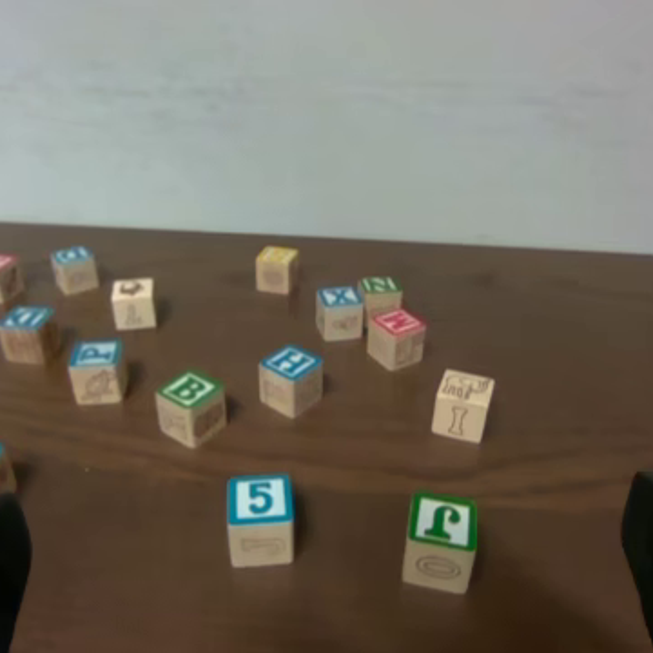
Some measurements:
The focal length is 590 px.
Question: How far does the block at x=445, y=516 sit to either side of the jaws?
A) right 6.0 cm
B) left 6.0 cm
Answer: A

Question: Robot, how far forward along the gripper's axis is the small cube at x=291, y=369 from your fingertips?
A) 24.8 cm
B) 34.9 cm
Answer: A

Question: What lateral correction lines the TCP up with the blue-edged cube at x=97, y=370?
A) right 13.6 cm
B) left 13.6 cm
Answer: B

Question: How much lateral travel brings the tool tip in line with the small cube at x=291, y=369?
Answer: left 1.4 cm

Question: how far away is the block at x=445, y=516 from the camera in this shot
A) 26.9 cm
B) 43.5 cm
Answer: A

